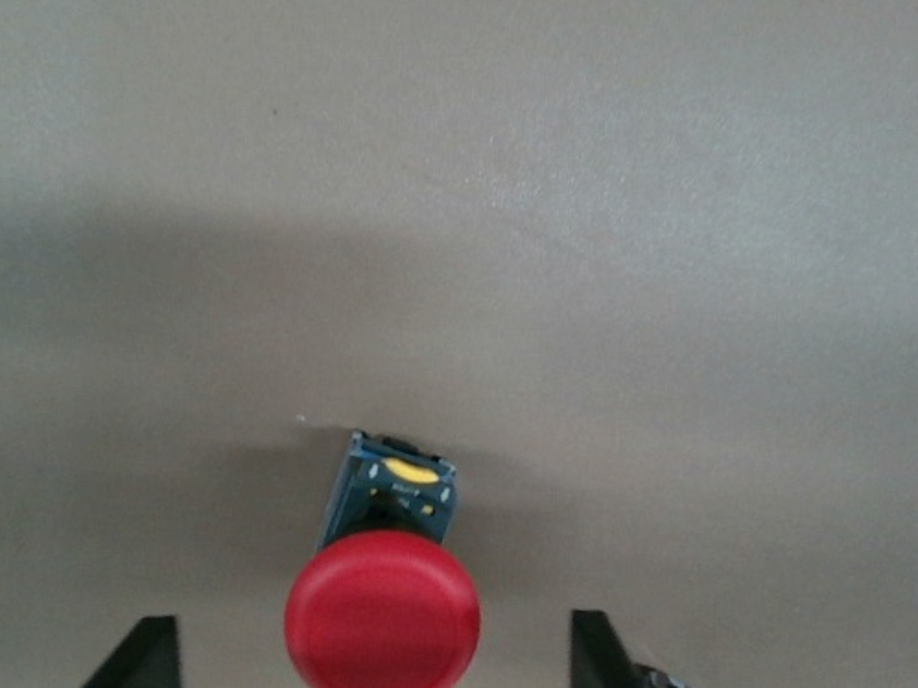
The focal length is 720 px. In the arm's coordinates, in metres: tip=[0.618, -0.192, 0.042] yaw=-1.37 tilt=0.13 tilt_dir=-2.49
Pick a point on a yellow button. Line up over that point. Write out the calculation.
Yellow button: pixel (406, 471)
Going straight down, the gripper lands at: (377, 634)
Error right in the image ~ 0.009 m
Error up in the image ~ 0.034 m
Image right, in the arm's axes = (cos(yaw), sin(yaw)) = (cos(-1.37), sin(-1.37)) = (0.199, -0.980)
Image up, in the arm's axes = (-sin(yaw), cos(yaw)) = (0.980, 0.199)
Move = error right * image right + error up * image up = 0.009 * (0.199, -0.980) + 0.034 * (0.980, 0.199) = (0.035, -0.002) m
New position = tip + move = (0.618, -0.192) + (0.035, -0.002) = (0.653, -0.194) m
Length of the move = sqrt(0.035**2 + (-0.002)**2) = 0.035 m
Lined up to begin with (within 0.02 m)? 0.035 >= 0.02, so no
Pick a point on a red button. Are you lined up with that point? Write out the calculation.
Red button: pixel (382, 609)
Going straight down, the gripper lands at: (377, 634)
Error right in the image ~ 0.002 m
Error up in the image ~ 0.020 m
Image right, in the arm's axes = (cos(yaw), sin(yaw)) = (cos(-1.37), sin(-1.37)) = (0.199, -0.980)
Image up, in the arm's axes = (-sin(yaw), cos(yaw)) = (0.980, 0.199)
Move = error right * image right + error up * image up = 0.002 * (0.199, -0.980) + 0.020 * (0.980, 0.199) = (0.020, 0.002) m
New position = tip + move = (0.618, -0.192) + (0.020, 0.002) = (0.638, -0.190) m
Length of the move = sqrt(0.020**2 + 0.002**2) = 0.02010 m
Lined up (within 0.02 m)? 0.02010 >= 0.02, so no
